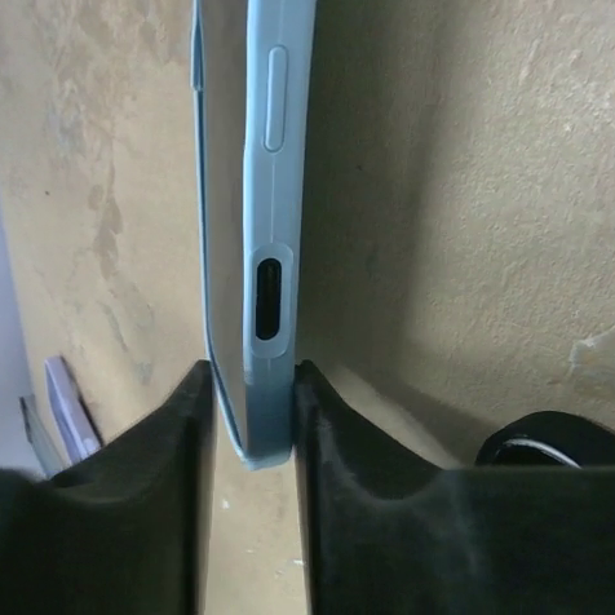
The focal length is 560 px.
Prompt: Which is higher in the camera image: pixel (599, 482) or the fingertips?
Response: The fingertips

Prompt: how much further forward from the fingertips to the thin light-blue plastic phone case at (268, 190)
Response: 0.7 cm

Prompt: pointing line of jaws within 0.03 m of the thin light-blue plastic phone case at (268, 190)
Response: No

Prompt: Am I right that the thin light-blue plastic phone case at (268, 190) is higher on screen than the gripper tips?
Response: Yes

